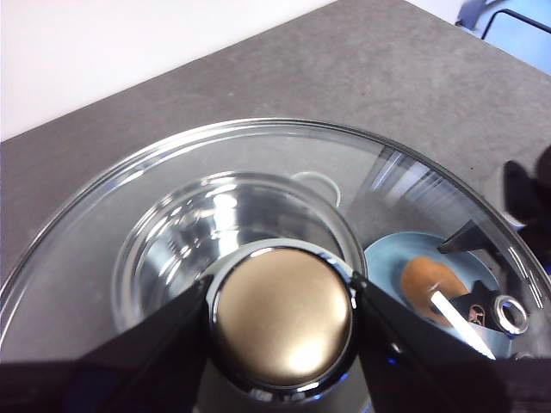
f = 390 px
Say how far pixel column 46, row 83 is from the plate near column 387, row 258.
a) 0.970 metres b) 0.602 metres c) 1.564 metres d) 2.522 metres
b
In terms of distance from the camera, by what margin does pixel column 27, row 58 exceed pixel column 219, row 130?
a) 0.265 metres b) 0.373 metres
b
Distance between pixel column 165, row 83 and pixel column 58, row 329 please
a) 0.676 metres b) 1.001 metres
a
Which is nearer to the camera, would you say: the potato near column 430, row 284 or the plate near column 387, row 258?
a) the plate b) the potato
b
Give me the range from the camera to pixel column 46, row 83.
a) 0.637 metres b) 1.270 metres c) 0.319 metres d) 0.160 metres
a
